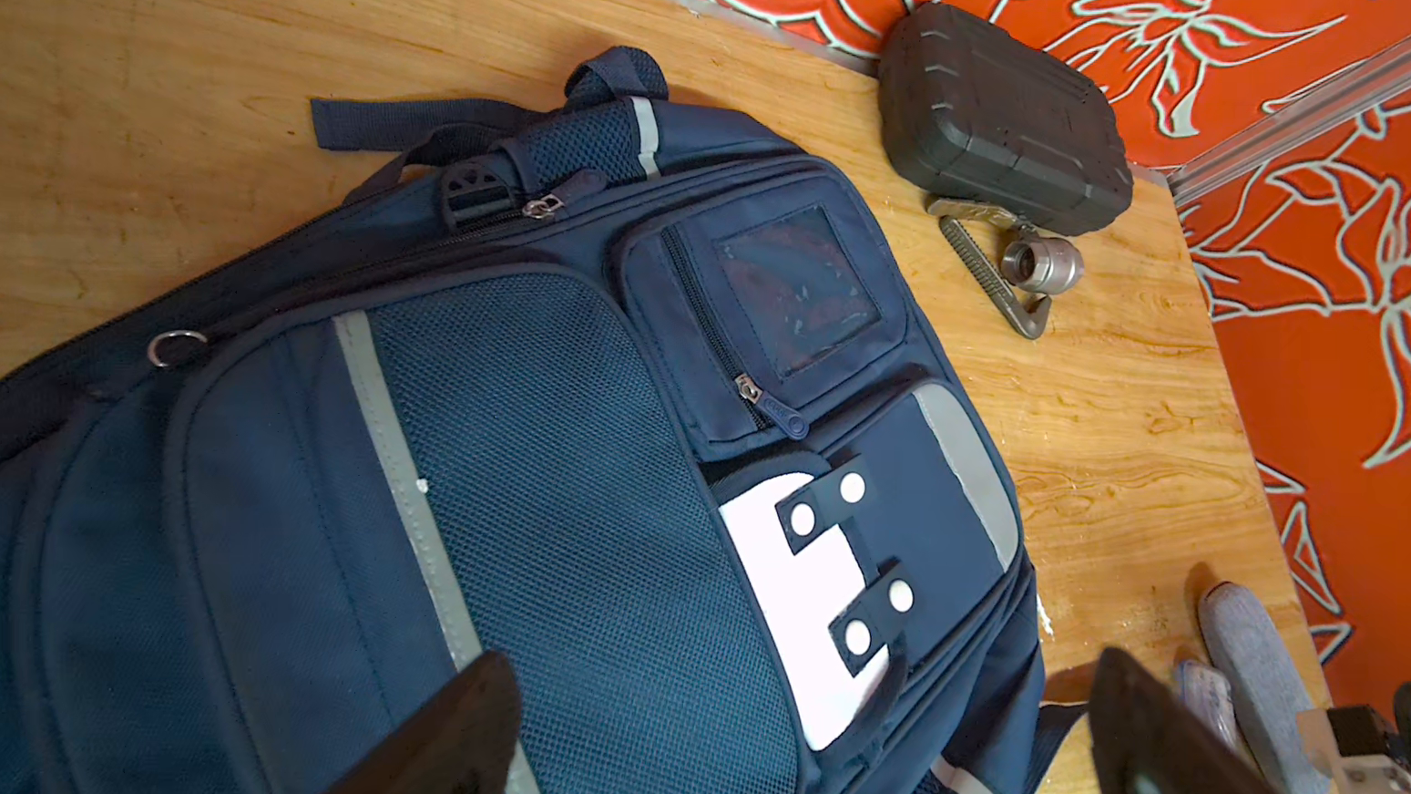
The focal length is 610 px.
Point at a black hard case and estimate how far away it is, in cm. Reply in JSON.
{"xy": [1000, 127], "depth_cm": 48.2}
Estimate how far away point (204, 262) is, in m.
0.262
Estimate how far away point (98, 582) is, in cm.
16.4
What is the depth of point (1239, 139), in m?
0.747
